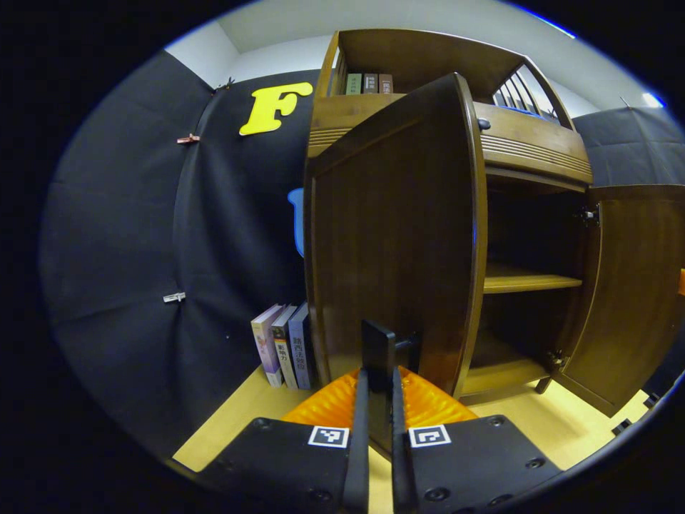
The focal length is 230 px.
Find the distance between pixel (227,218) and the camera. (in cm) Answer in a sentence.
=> Measured from the camera, pixel (227,218) is 79.9cm away.
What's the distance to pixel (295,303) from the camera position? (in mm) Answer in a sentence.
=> Pixel (295,303) lies at roughly 845mm from the camera.
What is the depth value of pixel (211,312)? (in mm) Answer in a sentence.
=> The camera is separated from pixel (211,312) by 834mm.
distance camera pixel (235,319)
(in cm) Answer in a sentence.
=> Looking through the camera, pixel (235,319) is about 85.6cm away.
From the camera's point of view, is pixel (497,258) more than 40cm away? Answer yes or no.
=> Yes.
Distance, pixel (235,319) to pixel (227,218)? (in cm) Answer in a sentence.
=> Between pixel (235,319) and pixel (227,218), the distance is 46.3cm.
